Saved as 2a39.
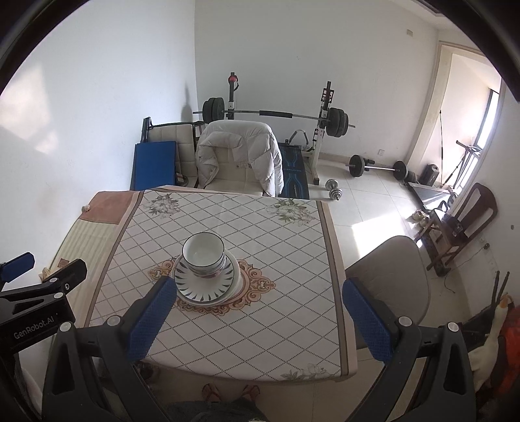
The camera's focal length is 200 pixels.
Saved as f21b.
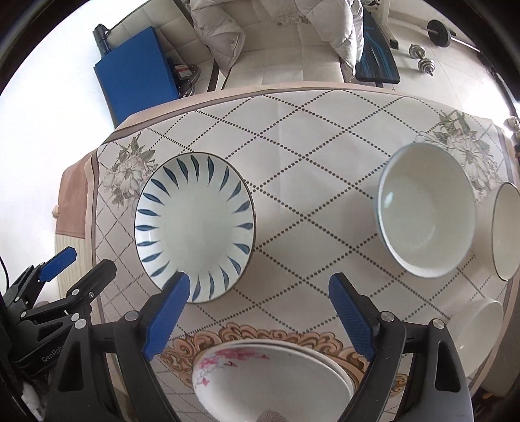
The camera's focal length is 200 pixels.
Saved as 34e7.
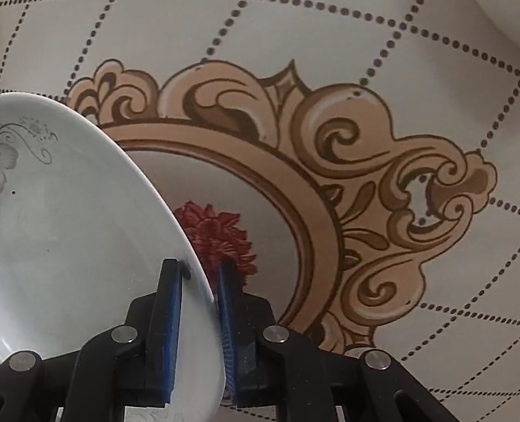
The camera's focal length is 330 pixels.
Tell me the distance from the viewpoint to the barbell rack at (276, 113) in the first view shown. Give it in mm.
It's 1776 millimeters away.
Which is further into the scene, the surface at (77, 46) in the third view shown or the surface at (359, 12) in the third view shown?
The surface at (77, 46) in the third view shown.
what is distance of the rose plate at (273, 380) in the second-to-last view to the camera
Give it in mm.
I'd estimate 179 millimeters.
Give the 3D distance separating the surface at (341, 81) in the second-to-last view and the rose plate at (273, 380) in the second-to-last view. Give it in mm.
711 millimeters or so.
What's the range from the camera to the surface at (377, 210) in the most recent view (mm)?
The camera is 130 millimeters from the surface at (377, 210) in the most recent view.
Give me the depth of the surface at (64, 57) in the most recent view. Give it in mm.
Maybe 129 millimeters.
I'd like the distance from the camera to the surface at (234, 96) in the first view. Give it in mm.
Its depth is about 1931 millimeters.
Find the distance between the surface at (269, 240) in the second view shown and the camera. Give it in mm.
Its depth is about 212 millimeters.
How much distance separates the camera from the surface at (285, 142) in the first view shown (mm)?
Approximately 2248 millimeters.
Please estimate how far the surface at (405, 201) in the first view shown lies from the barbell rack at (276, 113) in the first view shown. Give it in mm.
1834 millimeters or so.
